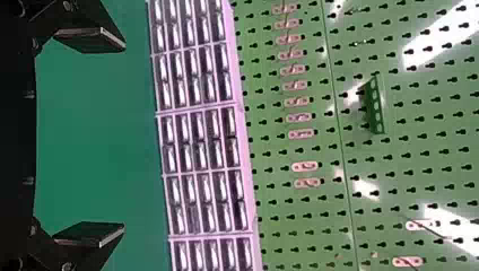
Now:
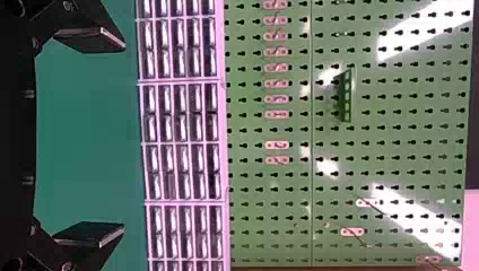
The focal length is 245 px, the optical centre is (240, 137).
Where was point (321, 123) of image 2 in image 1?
[351, 138]
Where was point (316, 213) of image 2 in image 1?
[360, 241]
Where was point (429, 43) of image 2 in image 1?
[464, 38]
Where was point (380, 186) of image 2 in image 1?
[433, 205]
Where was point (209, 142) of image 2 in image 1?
[231, 169]
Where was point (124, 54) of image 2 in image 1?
[140, 88]
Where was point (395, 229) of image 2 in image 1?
[463, 257]
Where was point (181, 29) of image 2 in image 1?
[194, 58]
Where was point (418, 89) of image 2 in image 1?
[460, 89]
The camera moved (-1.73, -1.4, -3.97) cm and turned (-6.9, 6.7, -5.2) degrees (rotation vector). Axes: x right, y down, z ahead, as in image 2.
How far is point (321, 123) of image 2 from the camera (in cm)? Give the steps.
Match in image 1: (351, 138)
Lens distortion: small
With the camera's turn undone = (351, 138) rotated by (6.9, -6.7, 5.2) degrees = (319, 117)
Shift in y = 117 - 123 = -6 px, too small to triangulate
Depth: about 78.8 cm
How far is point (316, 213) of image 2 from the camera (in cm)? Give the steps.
Match in image 1: (360, 241)
Lens distortion: small
With the camera's turn undone = (360, 241) rotated by (6.9, -6.7, 5.2) degrees = (314, 212)
Shift in x = 314 - 316 = -2 px, too small to triangulate
Depth: about 81.3 cm
